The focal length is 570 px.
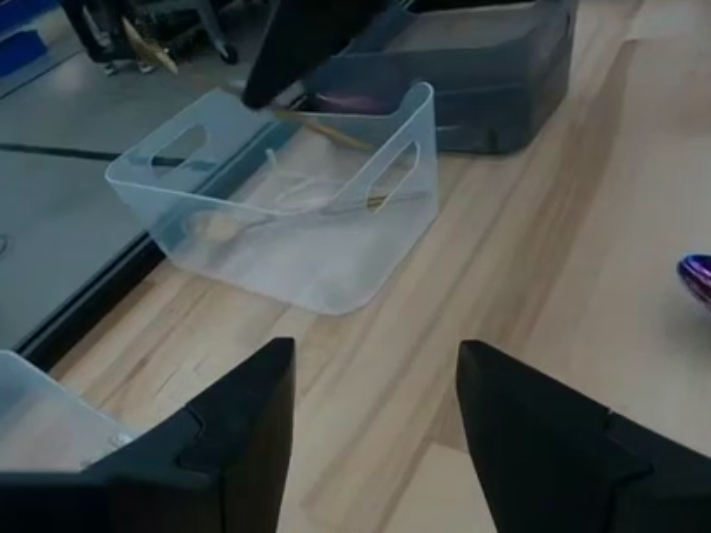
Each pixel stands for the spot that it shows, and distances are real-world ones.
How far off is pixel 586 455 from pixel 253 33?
409.0 centimetres

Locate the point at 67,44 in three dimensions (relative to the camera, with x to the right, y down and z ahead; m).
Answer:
(-2.653, -2.043, 5.083)

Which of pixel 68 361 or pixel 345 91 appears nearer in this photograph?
pixel 68 361

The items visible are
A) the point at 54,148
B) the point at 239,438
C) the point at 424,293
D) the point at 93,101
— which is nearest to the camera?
the point at 239,438

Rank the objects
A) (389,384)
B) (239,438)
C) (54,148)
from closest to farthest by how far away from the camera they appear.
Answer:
(239,438) → (389,384) → (54,148)

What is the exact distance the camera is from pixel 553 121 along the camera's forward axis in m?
0.43

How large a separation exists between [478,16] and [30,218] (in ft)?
8.30

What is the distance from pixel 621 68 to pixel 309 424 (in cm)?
38.3

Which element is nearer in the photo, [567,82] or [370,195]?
[370,195]

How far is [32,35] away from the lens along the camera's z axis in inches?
191.97

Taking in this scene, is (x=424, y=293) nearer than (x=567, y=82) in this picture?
Yes

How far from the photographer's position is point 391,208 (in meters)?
0.32

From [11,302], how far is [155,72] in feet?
7.43

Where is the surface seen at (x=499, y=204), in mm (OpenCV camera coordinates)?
(92, -40, 368)

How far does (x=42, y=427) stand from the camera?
0.900 ft

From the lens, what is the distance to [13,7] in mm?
4911

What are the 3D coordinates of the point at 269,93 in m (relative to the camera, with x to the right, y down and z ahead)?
(-0.048, -0.095, 0.309)

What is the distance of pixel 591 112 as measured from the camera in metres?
0.42

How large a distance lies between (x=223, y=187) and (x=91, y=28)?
4248mm

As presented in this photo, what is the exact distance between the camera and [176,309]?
0.37 metres

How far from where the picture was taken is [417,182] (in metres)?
0.34

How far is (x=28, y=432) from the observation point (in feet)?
0.90

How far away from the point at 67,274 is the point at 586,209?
7.005 ft
